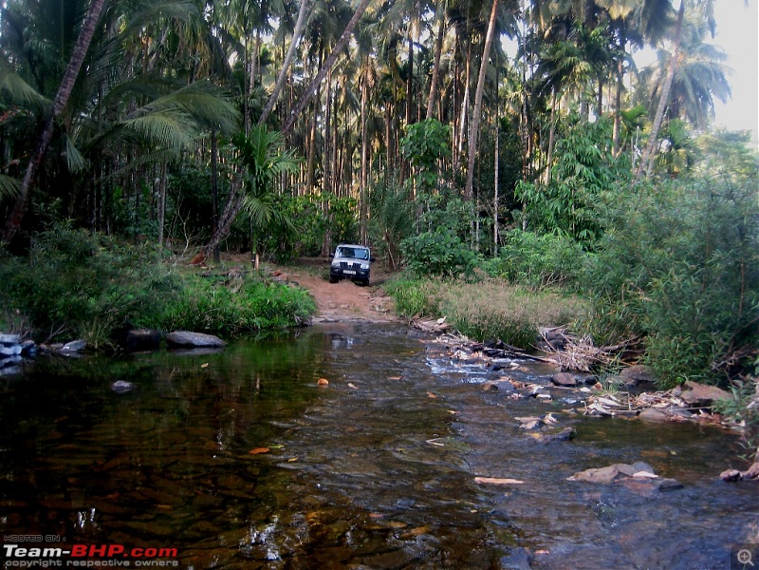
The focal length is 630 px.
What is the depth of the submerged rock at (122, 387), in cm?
840.6
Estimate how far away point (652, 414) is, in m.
7.438
